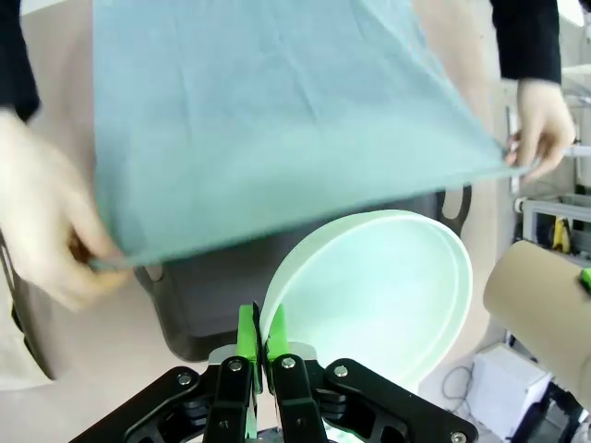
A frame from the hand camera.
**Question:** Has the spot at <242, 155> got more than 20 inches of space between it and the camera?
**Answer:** no

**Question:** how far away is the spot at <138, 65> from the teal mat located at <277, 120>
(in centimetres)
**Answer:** ~16.1 centimetres

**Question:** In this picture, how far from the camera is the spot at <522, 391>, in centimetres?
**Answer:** Depth: 140.2 centimetres.

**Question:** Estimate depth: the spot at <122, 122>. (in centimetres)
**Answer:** It's roughly 29.9 centimetres from the lens.

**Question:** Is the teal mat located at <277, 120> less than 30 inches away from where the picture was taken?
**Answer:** yes

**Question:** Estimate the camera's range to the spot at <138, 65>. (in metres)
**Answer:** Roughly 0.300 metres from the viewpoint.

